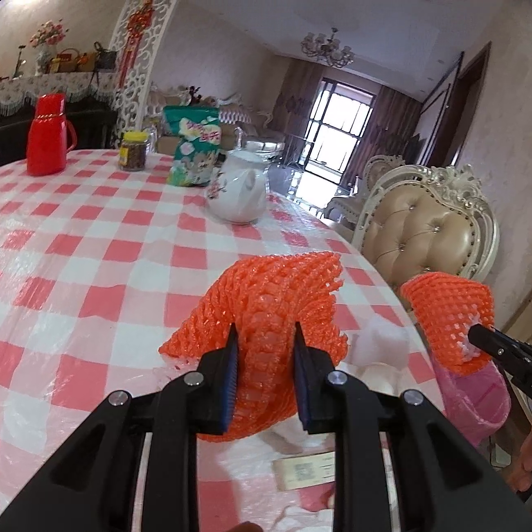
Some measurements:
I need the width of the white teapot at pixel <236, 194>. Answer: approximately 4.1 inches
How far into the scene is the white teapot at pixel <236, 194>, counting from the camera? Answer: approximately 18.2 inches
